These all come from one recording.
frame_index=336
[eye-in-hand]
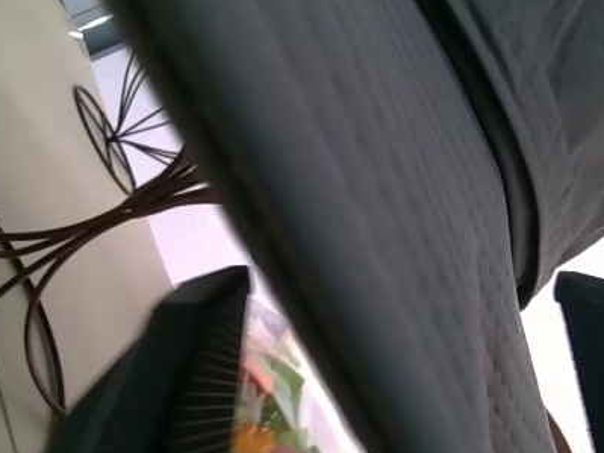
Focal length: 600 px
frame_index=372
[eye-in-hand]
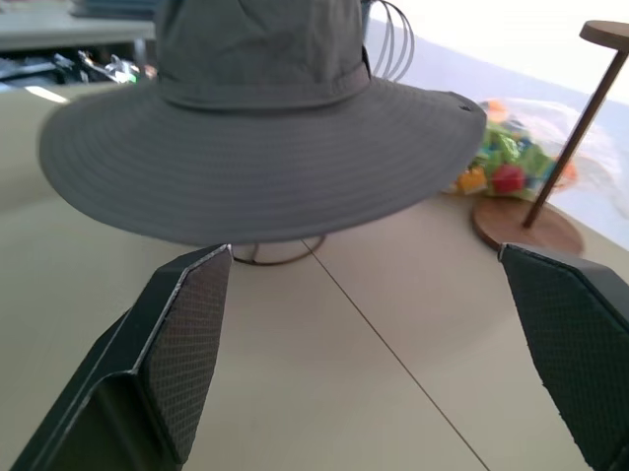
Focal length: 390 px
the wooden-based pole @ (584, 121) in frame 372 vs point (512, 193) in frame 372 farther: Point (512, 193) in frame 372.
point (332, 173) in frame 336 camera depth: 6.8 centimetres.
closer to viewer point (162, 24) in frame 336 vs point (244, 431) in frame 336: Point (162, 24) in frame 336.
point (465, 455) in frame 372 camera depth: 27.4 centimetres.
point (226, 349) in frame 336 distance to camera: 8.6 centimetres.
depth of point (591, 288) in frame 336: 9.2 centimetres.
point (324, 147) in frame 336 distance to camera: 6.9 centimetres.
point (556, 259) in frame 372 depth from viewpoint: 8.0 centimetres.
